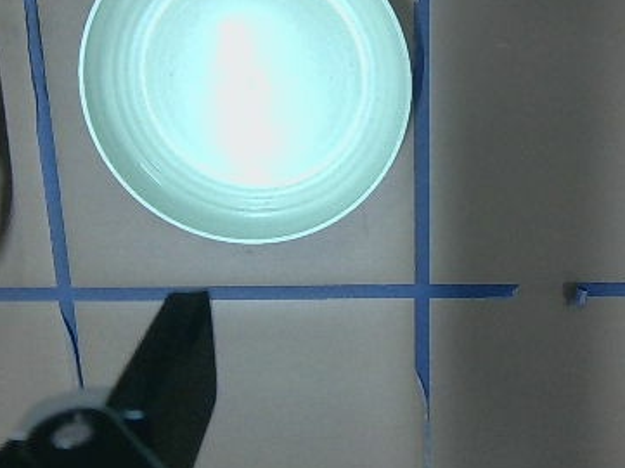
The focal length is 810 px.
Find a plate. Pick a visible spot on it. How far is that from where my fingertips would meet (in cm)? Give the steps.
Where the fingertips would meet: pixel (455, 311), depth: about 15.9 cm
Plate: pixel (246, 84), depth: about 49.3 cm
Forward = object depth - fingertip depth = 49.3 - 15.9 = 33.4 cm
Right of the fingertips: about -10.3 cm
Down from the fingertips: about -5.7 cm
Distance = sqrt(forward^2 + right^2 + down^2) = sqrt(33.4^2 + (-10.3)^2 + (-5.7)^2) = 35.4 cm
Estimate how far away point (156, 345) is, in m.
0.121
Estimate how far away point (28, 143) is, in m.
0.510
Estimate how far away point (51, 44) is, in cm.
49.4
